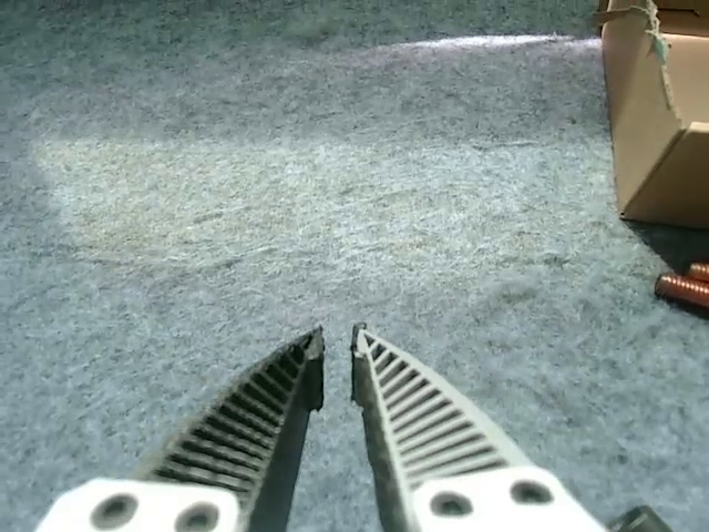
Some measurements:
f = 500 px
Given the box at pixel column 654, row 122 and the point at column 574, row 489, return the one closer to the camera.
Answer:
point at column 574, row 489
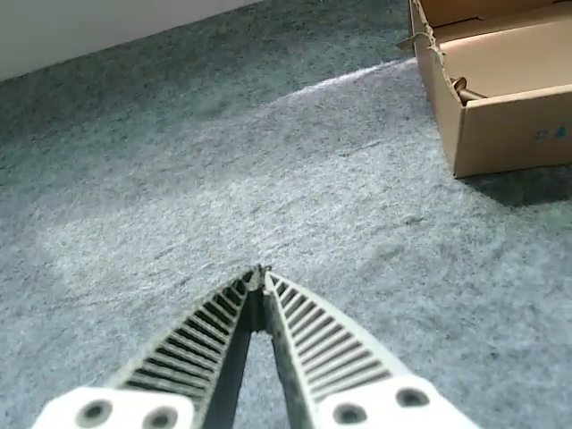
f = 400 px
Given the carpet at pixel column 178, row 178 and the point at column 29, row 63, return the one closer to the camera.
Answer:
carpet at pixel column 178, row 178
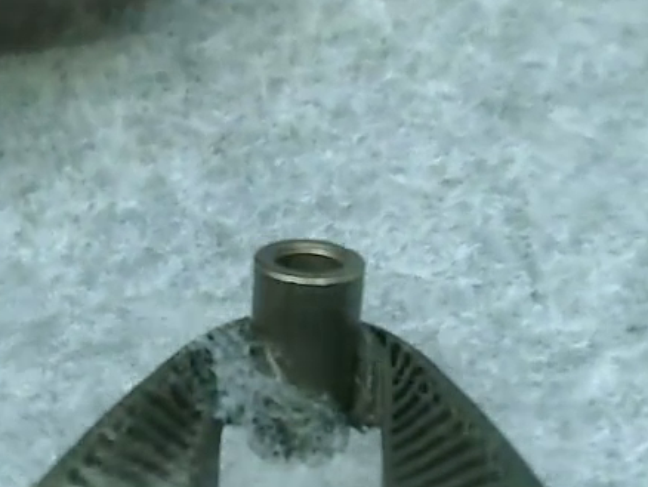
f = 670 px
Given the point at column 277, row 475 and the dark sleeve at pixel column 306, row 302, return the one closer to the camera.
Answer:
dark sleeve at pixel column 306, row 302
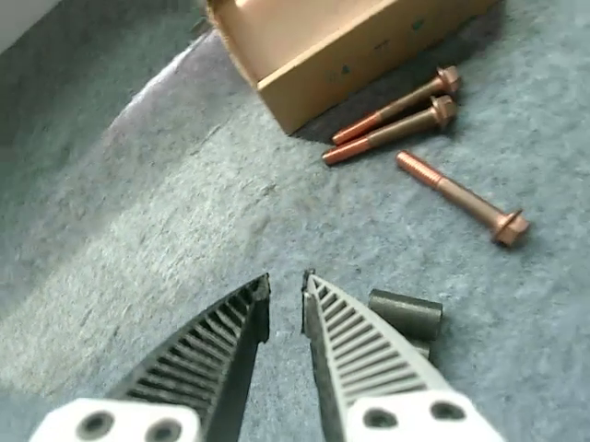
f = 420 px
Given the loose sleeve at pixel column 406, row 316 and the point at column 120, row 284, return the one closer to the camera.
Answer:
loose sleeve at pixel column 406, row 316
